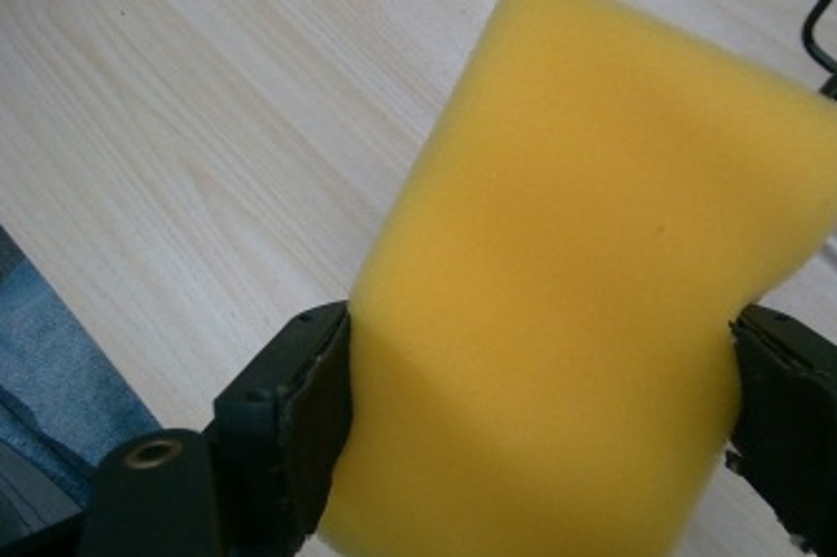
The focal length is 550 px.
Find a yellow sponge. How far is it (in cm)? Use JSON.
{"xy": [636, 177], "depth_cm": 8.9}
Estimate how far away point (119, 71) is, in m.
0.22
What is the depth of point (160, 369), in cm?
19.6
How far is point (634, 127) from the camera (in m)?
0.09
